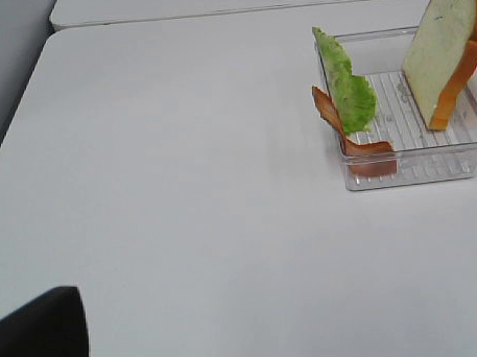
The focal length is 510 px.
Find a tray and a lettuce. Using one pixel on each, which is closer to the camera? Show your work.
Tray: at (426, 157), depth: about 45.9 cm
Lettuce: at (352, 94), depth: about 51.0 cm
Depths: 45.9 < 51.0
Closer: tray
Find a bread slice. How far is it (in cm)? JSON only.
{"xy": [443, 60], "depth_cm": 49.5}
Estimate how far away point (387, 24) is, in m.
0.658
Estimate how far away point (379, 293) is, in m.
0.403
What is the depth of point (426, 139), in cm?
51.7
